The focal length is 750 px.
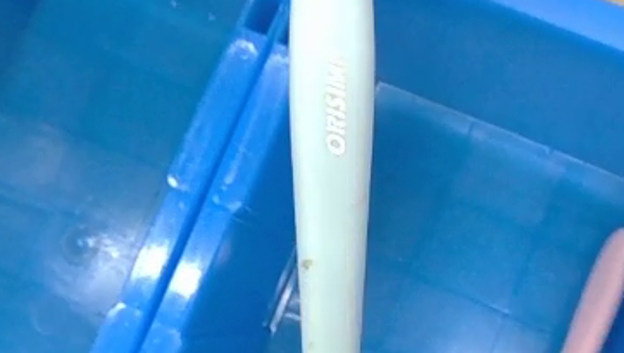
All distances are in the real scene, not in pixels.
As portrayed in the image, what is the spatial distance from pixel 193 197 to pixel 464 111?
5.48 inches

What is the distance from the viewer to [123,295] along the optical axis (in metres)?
0.200

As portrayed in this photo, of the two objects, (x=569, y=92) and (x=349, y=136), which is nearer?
(x=349, y=136)

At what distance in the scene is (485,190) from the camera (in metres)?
0.300

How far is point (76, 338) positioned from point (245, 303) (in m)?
0.107

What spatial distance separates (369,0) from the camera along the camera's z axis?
5.10 inches

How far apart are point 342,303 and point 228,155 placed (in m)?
0.087

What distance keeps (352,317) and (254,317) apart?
0.142 m

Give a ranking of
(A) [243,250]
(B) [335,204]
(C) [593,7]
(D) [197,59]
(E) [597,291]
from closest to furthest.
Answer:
(B) [335,204] < (C) [593,7] < (A) [243,250] < (E) [597,291] < (D) [197,59]

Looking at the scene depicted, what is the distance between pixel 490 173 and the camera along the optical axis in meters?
0.301

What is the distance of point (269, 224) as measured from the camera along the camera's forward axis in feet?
0.767

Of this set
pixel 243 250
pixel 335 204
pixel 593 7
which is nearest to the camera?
pixel 335 204

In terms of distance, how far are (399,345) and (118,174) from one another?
138 millimetres

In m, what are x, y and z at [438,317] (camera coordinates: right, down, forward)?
(0.051, 0.057, 0.294)

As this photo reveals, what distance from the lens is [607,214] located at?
0.292 meters

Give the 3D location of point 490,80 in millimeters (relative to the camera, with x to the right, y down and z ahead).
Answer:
(61, -32, 255)

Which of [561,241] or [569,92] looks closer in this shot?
[569,92]

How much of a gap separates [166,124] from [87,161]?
0.038 metres

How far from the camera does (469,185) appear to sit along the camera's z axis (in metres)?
0.301

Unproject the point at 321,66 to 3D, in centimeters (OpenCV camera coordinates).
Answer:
(0.2, -1.8, 12.4)

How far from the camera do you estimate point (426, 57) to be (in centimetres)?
26.1

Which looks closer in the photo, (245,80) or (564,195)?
(245,80)

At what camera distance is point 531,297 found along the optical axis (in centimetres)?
29.1
